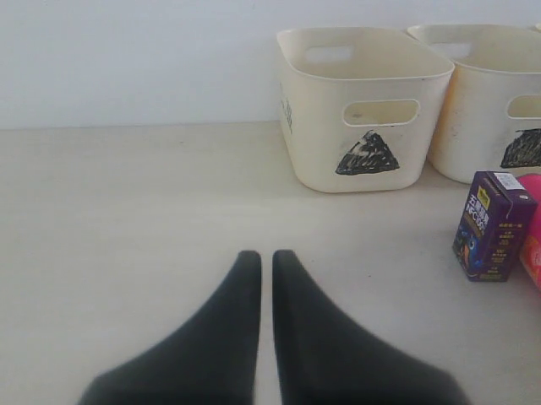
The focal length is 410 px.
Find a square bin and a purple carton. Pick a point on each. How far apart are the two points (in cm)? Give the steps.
Square bin: pixel (483, 110), depth ≈ 45.7 cm
Purple carton: pixel (493, 224), depth ≈ 33.6 cm
Difference across the image ≈ 12.5 cm
Depth difference = 45.7 − 33.6 = 12.1 cm
Straight-line distance = √(difference across the image² + depth difference²) = √(12.5² + 12.1²) = 17.4 cm
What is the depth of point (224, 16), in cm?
60.7
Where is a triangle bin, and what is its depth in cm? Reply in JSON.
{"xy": [363, 110], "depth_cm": 49.6}
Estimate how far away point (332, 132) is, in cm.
44.7
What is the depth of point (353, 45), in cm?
64.4
